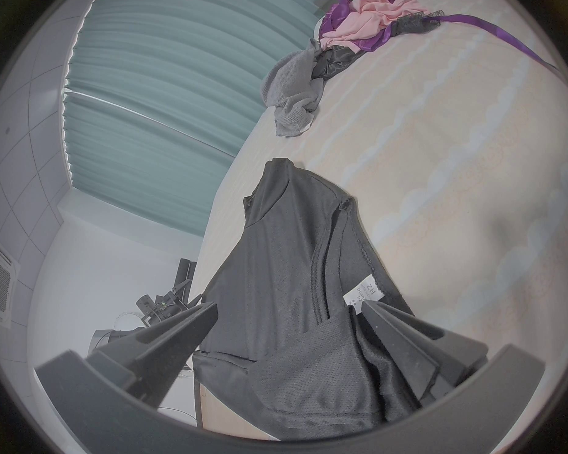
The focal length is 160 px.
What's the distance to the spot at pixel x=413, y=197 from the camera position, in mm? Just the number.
98
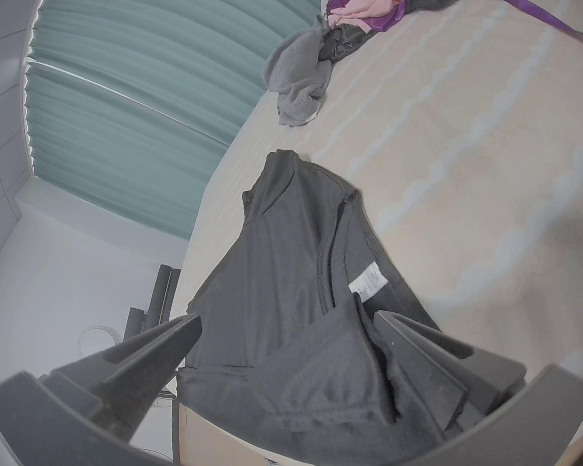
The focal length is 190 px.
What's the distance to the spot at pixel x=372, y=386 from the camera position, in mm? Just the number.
103
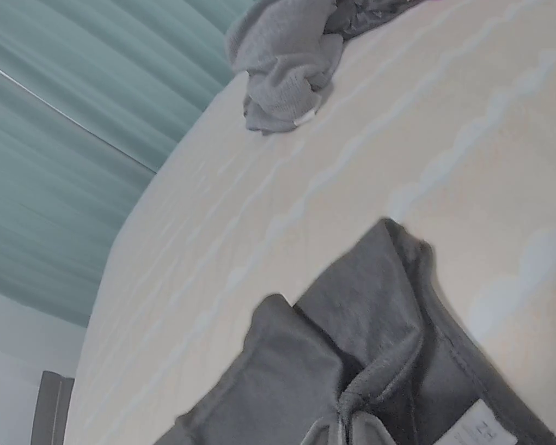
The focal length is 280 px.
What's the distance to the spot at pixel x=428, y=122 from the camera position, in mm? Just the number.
166
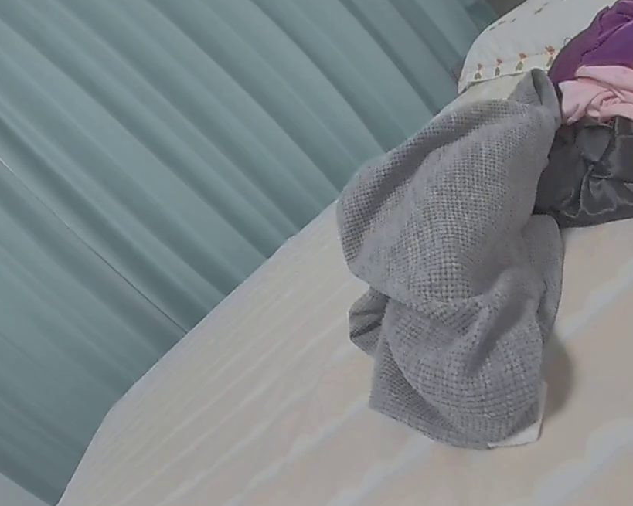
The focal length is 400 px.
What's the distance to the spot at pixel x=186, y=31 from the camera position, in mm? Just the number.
1268
